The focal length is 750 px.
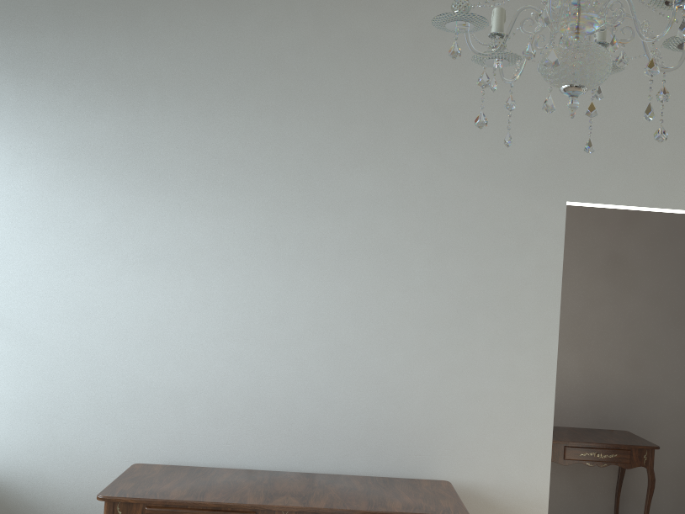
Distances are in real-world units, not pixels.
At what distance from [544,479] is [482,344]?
27.7 inches

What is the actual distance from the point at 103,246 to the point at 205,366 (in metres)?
0.74

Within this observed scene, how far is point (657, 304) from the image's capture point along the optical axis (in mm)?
5160

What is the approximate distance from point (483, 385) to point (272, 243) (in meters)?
1.21

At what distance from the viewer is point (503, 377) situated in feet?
11.5

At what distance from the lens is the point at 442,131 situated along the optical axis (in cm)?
356

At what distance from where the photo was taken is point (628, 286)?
516cm

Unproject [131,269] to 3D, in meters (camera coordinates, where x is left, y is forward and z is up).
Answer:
(0.98, 3.52, -0.06)

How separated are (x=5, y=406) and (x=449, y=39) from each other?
270cm

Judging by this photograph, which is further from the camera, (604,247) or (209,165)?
(604,247)

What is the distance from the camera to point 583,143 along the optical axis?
3.56 metres

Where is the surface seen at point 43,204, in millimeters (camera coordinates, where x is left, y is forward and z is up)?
(1388, 3528, 245)

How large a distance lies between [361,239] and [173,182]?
92 centimetres

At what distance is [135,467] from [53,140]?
155 cm

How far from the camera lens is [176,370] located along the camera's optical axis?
3.50 meters

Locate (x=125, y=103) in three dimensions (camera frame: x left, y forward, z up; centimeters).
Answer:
(101, 355, 72)

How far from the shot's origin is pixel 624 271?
17.0ft

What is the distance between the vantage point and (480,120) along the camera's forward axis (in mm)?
1616

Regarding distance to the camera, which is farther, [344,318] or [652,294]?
[652,294]

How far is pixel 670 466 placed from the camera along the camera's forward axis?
201 inches

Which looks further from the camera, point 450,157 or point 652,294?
point 652,294
